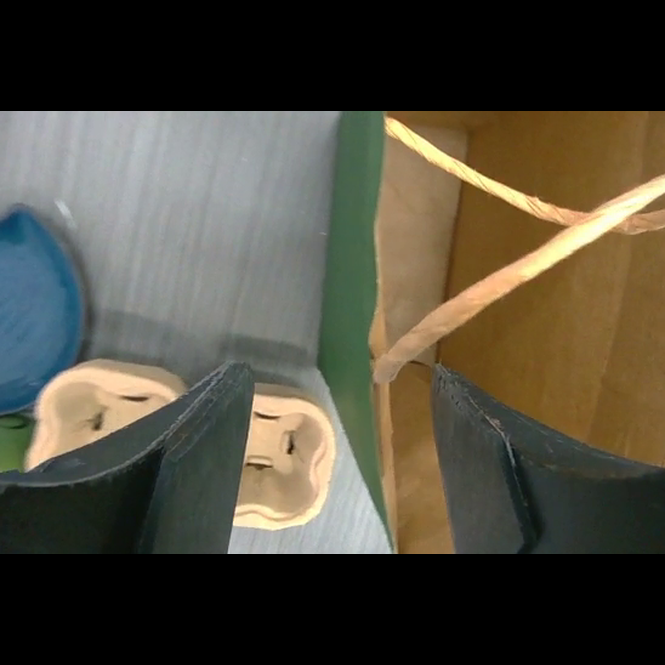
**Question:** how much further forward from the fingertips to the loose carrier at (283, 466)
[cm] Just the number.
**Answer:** 7.0

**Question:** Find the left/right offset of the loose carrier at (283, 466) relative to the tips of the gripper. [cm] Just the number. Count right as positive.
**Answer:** -5.0

